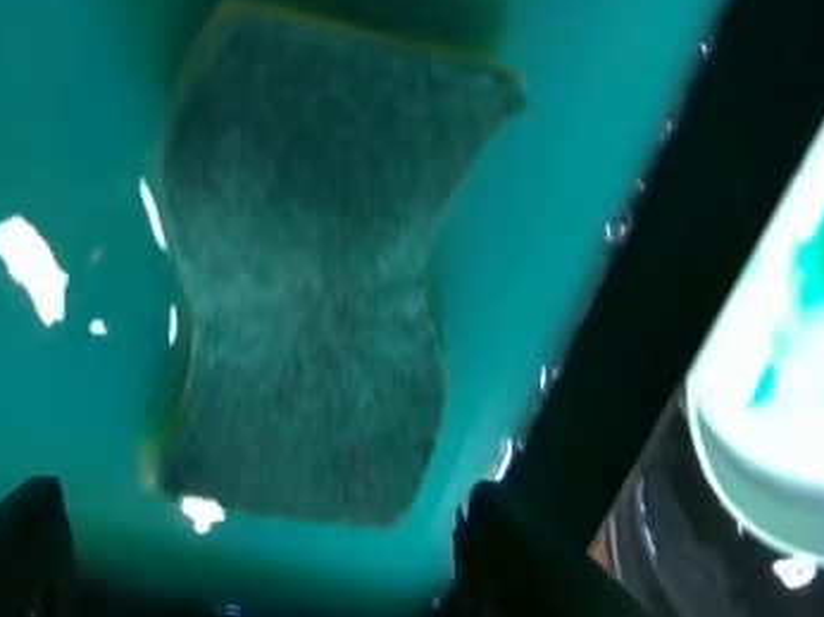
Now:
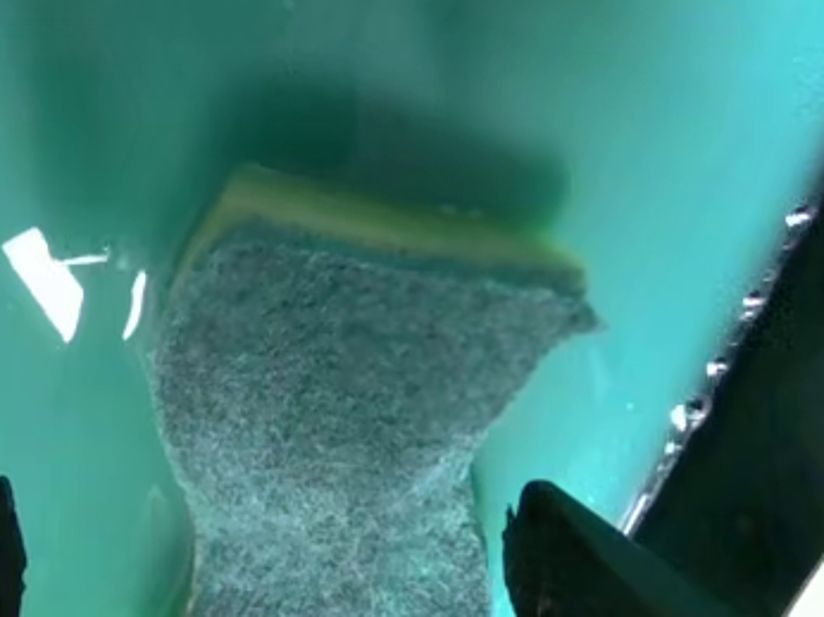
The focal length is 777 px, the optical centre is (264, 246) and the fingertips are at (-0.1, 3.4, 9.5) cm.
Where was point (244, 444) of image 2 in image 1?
[234, 216]
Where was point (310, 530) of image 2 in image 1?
[291, 296]
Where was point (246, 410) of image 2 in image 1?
[237, 183]
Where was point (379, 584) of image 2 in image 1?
[350, 353]
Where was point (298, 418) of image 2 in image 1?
[280, 186]
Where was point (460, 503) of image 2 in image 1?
[419, 291]
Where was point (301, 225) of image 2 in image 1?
[282, 18]
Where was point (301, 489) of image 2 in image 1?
[283, 253]
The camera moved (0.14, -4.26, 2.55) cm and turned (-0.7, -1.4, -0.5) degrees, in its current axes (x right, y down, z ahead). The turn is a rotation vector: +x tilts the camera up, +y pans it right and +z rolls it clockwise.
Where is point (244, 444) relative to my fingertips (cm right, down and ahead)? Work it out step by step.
Match in image 1: (234, 216)
Lens distortion: small
Without the rotation = (234, 216) rotated by (0.7, 1.4, 0.5) degrees = (253, 206)
Disparity in y = 206 - 444 = -238 px
Pixels from centre = 206 - 246 = -40 px
Depth = (focal length · move down - pixels from centre · move ahead) / disparity = (777 · (-4.26) - (-40) · 2.55) / (-238) = (-3310.02 - (-102)) / (-238) = -3208.02 / (-238) = 13.5 cm
Right of the camera = (x - centre x) · depth / focal length = (244 - 264) · 13.5 / 777 = -0.3 cm
Down from the camera = (y - centre y) · depth / focal length = (444 - 246) · 13.5 / 777 = 3.4 cm
From the fingertips = (right, down, depth) - fingertips = (-0.3, 3.4, 13.5) - (-0.1, 3.4, 9.5) = (-0.2, 0.0, 4.0) cm
Between the fingers? no
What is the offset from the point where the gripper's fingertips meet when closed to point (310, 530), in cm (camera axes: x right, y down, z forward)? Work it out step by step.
Match in image 1: (291, 296)
Lens distortion: small
Without the rotation = (291, 296) rotated by (0.7, 1.4, 0.5) degrees = (310, 287)
Disparity in y = 287 - 530 = -243 px
Pixels from centre = 287 - 246 = 41 px
Depth = (focal length · move down - pixels from centre · move ahead) / disparity = (777 · (-4.26) - 41 · 2.55) / (-243) = (-3310.02 - 104.55) / (-243) = -3414.57 / (-243) = 14.1 cm
Right of the camera = (x - centre x) · depth / focal length = (310 - 264) · 14.1 / 777 = 0.8 cm
Down from the camera = (y - centre y) · depth / focal length = (530 - 246) · 14.1 / 777 = 5.2 cm
From the fingertips = (right, down, depth) - fingertips = (0.8, 5.2, 14.1) - (-0.1, 3.4, 9.5) = (0.9, 1.8, 4.6) cm
Between the fingers? no
